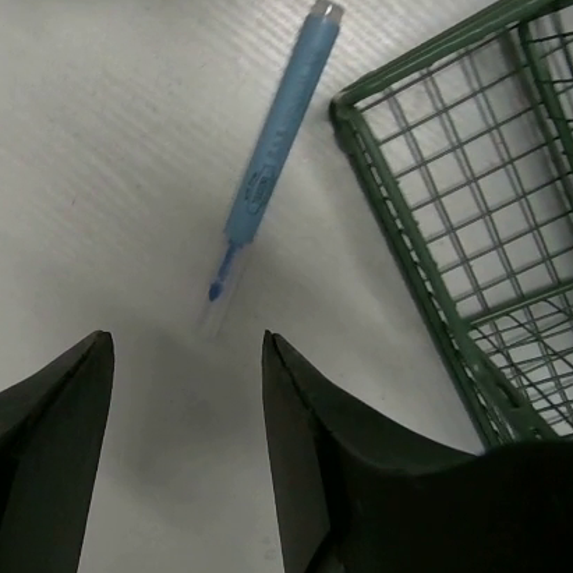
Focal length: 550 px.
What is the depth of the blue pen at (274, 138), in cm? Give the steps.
True size ~ 10.8 cm
Endpoints: (209, 297), (331, 2)
Size in the image = sqrt((331 - 209)**2 + (297 - 2)**2) = 319 px
Distance = focal length * true size / size in the image = 550 * 10.8 / 319 = 18.6 cm
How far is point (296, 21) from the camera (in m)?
0.177
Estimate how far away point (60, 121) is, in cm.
19.3
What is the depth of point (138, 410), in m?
0.225
